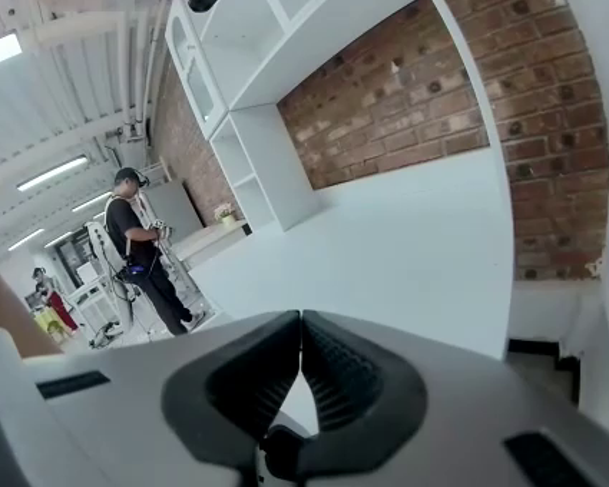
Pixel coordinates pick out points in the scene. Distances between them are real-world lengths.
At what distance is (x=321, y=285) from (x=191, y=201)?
297.5 cm

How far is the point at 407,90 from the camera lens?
520 mm

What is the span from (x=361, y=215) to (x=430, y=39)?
56.5 cm

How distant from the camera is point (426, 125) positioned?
1.799 feet

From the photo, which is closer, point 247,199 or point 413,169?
point 413,169

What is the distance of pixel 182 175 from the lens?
264.0 cm

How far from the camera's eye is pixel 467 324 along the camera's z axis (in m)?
0.218

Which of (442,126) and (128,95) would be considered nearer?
(442,126)

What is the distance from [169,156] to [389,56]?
10.575 feet

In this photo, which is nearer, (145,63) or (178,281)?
(145,63)

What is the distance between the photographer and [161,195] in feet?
8.081

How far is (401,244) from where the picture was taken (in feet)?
1.395

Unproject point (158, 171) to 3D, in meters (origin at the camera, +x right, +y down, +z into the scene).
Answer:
(-2.493, -1.153, 3.108)

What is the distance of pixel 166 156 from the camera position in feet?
9.358

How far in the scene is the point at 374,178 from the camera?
689 mm

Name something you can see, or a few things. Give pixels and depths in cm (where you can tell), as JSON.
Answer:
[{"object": "brick wall", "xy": [419, 90], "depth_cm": 50.0}, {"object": "standing person", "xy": [139, 248]}]

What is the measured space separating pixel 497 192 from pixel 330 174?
669 millimetres

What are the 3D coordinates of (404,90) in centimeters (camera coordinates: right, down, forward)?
(31.5, -46.0, 52.6)
